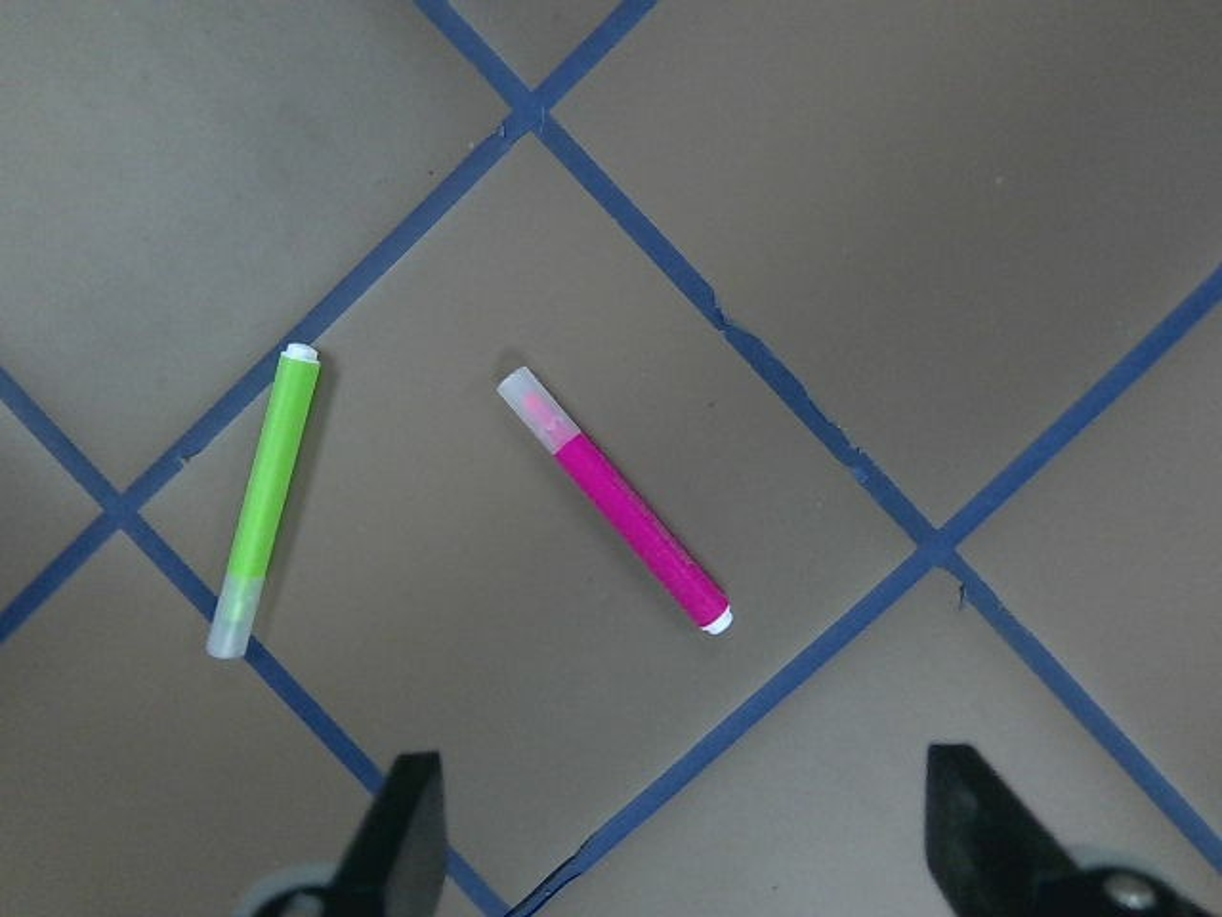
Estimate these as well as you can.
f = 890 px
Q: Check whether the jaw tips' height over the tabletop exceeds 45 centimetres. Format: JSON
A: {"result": false}
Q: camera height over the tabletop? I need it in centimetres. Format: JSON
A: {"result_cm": 36.1}
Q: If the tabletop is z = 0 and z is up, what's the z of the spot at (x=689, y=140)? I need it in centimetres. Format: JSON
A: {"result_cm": 0.0}
